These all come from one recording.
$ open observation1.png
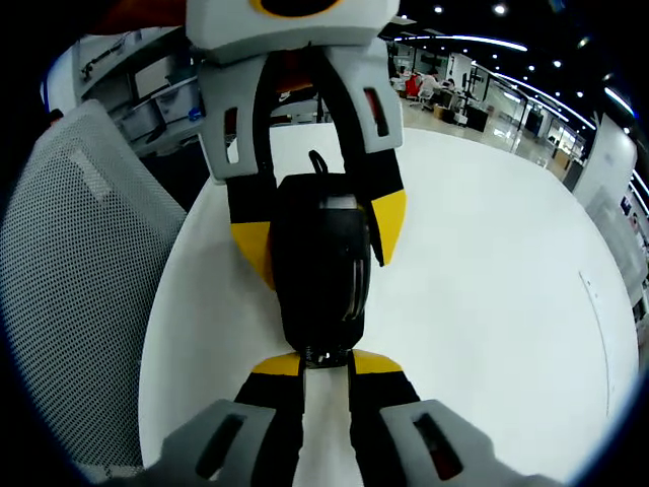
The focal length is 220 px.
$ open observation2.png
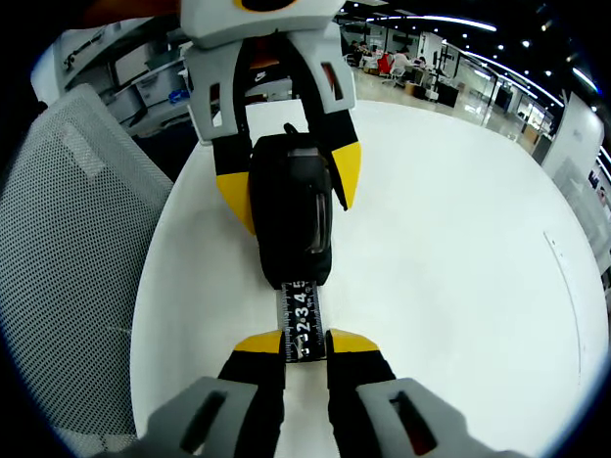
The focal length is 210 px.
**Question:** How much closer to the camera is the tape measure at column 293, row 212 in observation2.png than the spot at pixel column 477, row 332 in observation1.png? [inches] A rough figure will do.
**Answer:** 1 inch

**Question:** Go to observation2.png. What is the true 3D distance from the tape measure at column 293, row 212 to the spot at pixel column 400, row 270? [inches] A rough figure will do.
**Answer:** 4 inches

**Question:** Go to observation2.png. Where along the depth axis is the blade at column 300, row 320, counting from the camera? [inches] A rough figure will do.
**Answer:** 5 inches

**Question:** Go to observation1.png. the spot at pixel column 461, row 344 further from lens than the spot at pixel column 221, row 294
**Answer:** no

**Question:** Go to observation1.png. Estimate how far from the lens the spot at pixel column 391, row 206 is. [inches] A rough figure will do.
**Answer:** 4 inches

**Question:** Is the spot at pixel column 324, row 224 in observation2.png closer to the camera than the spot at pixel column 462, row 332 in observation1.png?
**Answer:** yes

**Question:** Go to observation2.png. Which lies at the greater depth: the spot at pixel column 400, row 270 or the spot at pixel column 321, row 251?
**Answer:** the spot at pixel column 400, row 270

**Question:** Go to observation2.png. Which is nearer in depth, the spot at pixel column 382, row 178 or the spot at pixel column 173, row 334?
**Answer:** the spot at pixel column 173, row 334

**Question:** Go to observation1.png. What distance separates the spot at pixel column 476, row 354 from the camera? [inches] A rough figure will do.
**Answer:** 5 inches

